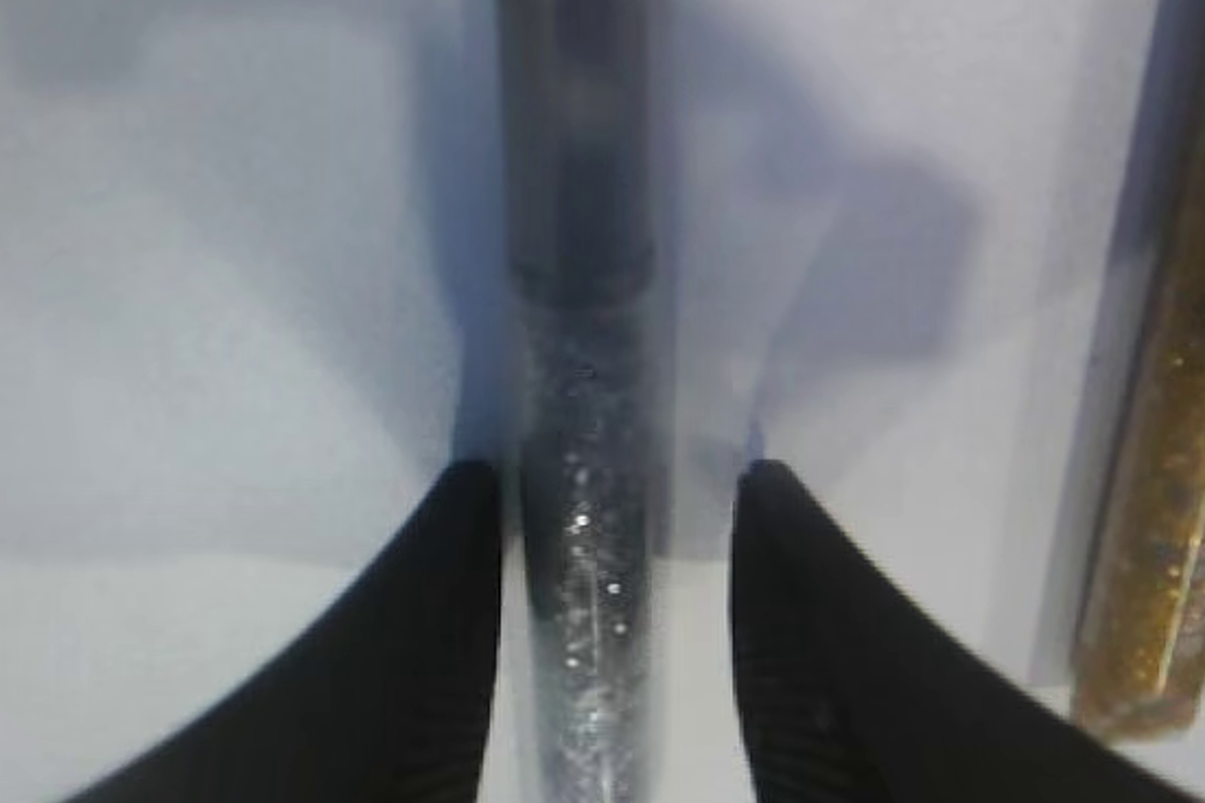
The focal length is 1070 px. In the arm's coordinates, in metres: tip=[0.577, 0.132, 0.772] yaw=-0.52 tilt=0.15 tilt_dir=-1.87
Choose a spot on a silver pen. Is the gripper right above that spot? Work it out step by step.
Silver pen: at (585, 423)
Where the gripper would land: (618, 539)
Gap right in the image: about -0.004 m
Gap up in the image: about 0.023 m
Image right, in the arm's axes = (cos(yaw), sin(yaw)) = (cos(-0.52), sin(-0.52)) = (0.868, -0.497)
Image up, in the arm's axes = (-sin(yaw), cos(yaw)) = (0.497, 0.868)
Move = gap right * image right + gap up * image up = -0.004 * (0.868, -0.497) + 0.023 * (0.497, 0.868) = (0.008, 0.022) m
Target = tip + move = (0.577, 0.132) + (0.008, 0.022) = (0.585, 0.154) m
Length of the move = sqrt(0.008^2 + 0.022^2) = 0.023 m
Lined up (within 0.02 m)? 0.023 >= 0.02, so no
